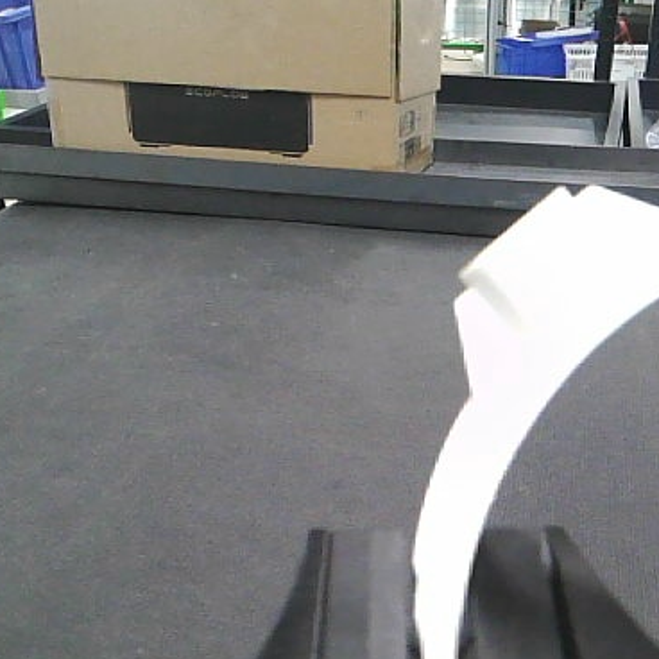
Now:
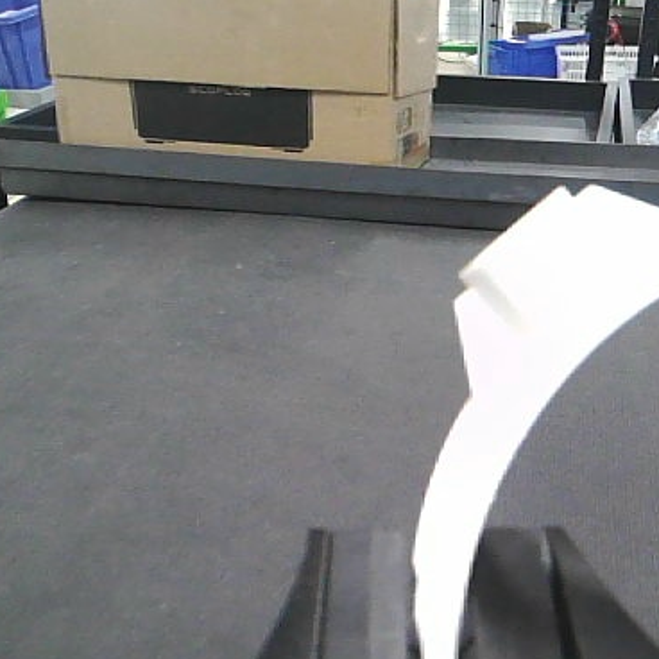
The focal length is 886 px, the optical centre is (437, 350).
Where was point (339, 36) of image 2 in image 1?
[339, 37]
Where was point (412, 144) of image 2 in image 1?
[415, 148]
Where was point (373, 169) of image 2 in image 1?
[374, 174]
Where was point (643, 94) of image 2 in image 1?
[653, 94]
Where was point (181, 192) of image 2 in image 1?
[177, 197]
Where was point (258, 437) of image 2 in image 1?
[250, 460]
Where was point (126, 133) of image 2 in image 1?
[120, 136]
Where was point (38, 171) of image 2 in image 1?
[31, 175]
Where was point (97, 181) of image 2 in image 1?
[91, 186]
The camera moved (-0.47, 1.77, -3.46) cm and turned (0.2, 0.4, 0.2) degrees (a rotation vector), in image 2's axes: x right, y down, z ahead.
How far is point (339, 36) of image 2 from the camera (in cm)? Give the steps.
Same point in image 1: (339, 37)
Lens distortion: small
With the camera's turn undone = (339, 37) rotated by (-0.2, -0.4, -0.2) degrees = (332, 41)
Disparity in x = 332 - 339 = -7 px, too small to triangulate
Depth by eye ≈ 110.5 cm
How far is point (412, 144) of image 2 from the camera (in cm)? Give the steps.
Same point in image 1: (415, 148)
Lens distortion: small
With the camera's turn undone = (415, 148) rotated by (-0.2, -0.4, -0.2) degrees = (408, 151)
Disparity in y = 151 - 144 = 7 px, too small to triangulate
Depth by eye ≈ 123.8 cm
